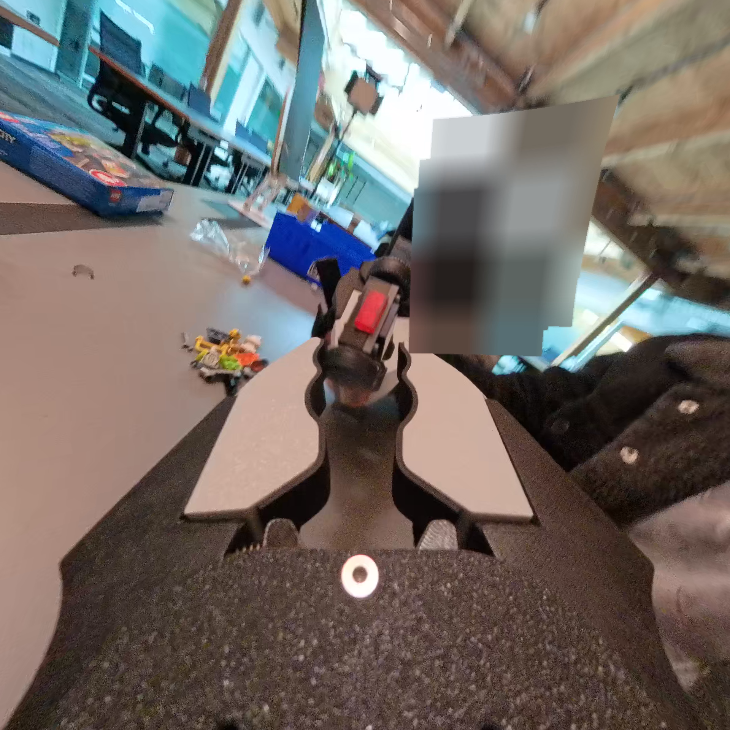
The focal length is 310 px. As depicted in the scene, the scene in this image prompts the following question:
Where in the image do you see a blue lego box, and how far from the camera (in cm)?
[79, 165], 37.0 cm

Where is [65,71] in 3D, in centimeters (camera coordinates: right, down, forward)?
(-419.4, -411.9, 429.5)

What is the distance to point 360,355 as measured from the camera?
0.109m

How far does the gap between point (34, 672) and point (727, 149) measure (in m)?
5.190

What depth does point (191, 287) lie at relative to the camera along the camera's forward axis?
1.251 ft

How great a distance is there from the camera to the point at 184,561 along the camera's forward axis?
2.12 inches

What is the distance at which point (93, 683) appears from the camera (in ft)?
0.126

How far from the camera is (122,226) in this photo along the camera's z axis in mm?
408

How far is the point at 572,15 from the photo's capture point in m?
2.884

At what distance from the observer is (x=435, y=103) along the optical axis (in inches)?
189.49

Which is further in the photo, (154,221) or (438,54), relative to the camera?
(438,54)

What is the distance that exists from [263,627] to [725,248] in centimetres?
661.3

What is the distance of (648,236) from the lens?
15.886ft

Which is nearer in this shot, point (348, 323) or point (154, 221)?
point (348, 323)

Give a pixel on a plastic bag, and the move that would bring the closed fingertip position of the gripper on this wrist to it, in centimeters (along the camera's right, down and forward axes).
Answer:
[225,241], offset (-23.7, -20.2, 37.9)

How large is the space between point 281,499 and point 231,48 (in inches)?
240.16

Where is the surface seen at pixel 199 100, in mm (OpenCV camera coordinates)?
(-1963, -3127, 3622)

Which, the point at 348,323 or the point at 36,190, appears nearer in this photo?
the point at 348,323

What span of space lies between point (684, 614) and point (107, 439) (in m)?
0.412
